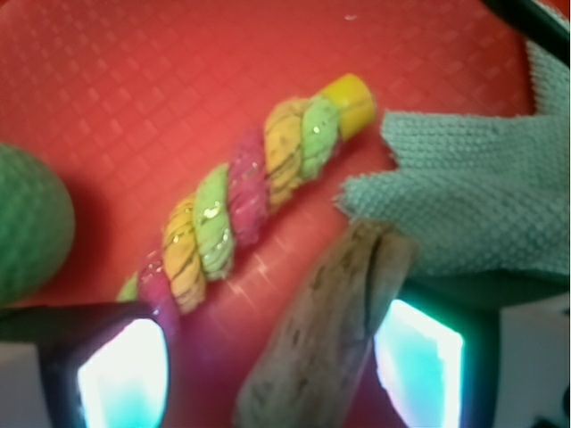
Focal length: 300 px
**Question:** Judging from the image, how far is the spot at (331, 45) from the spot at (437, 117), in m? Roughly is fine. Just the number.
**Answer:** 0.04

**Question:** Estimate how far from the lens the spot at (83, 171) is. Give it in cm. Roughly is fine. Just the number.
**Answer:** 9

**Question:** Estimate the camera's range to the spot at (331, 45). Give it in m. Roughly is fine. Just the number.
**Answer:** 0.09

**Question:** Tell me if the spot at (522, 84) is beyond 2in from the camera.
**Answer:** yes

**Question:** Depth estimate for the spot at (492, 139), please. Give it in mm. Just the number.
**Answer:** 72

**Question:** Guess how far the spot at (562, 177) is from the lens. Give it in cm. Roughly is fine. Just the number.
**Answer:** 7

